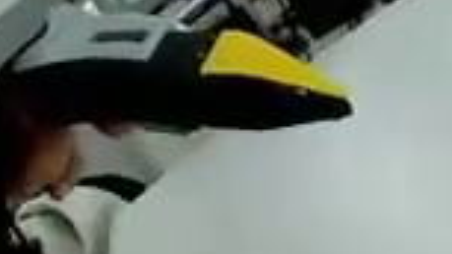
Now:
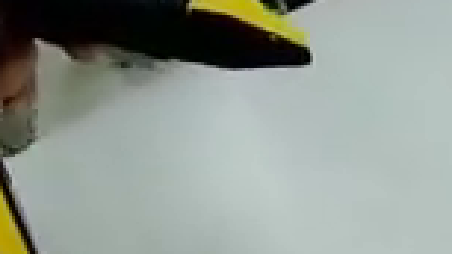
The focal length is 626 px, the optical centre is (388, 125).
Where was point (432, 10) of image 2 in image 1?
out of view
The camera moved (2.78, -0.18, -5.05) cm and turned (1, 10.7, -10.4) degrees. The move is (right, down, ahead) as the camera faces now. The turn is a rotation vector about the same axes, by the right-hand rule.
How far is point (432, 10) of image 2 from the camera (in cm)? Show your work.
In image 1: out of view, so can't triangulate
Depth ≈ 53.1 cm
